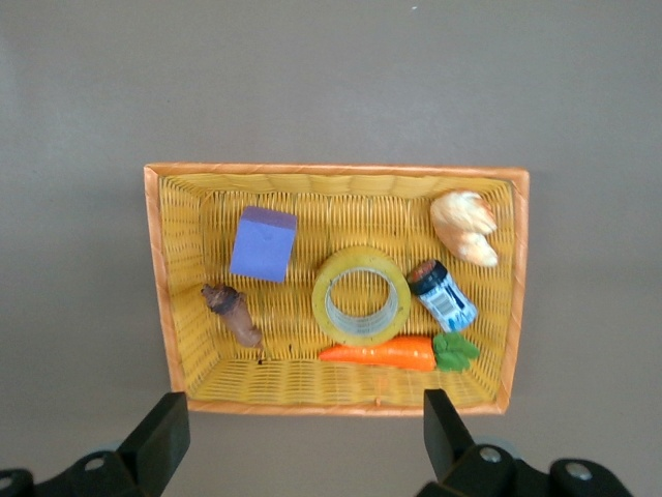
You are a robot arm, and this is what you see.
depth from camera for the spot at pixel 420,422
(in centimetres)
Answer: 54.1cm.
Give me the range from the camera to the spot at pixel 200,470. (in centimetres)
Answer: The depth is 56.0cm.
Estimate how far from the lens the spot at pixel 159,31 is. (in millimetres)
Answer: Looks like 439mm.
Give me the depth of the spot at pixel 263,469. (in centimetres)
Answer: That's 55.9cm.
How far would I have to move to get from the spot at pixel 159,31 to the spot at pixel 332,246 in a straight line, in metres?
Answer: approx 0.309m
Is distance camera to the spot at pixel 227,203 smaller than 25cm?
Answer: Nope
